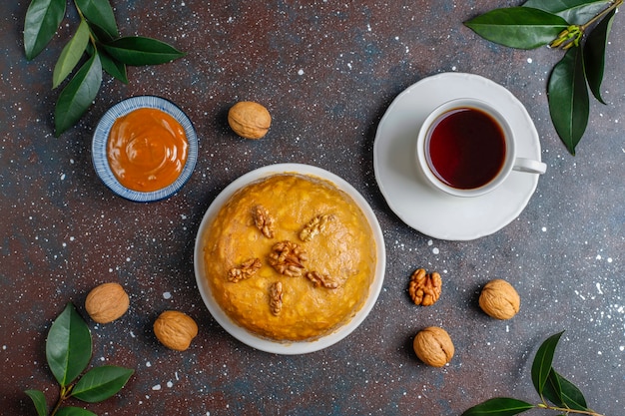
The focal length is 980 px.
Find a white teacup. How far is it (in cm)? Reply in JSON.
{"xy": [469, 149], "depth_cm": 84.8}
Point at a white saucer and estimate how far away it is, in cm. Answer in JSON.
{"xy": [413, 183], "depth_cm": 87.6}
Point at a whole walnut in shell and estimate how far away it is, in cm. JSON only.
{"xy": [107, 302], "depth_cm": 87.7}
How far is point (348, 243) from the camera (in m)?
0.825
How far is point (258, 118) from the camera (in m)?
0.881
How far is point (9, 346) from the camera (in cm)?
90.2
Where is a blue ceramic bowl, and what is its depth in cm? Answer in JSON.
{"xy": [104, 139], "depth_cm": 86.5}
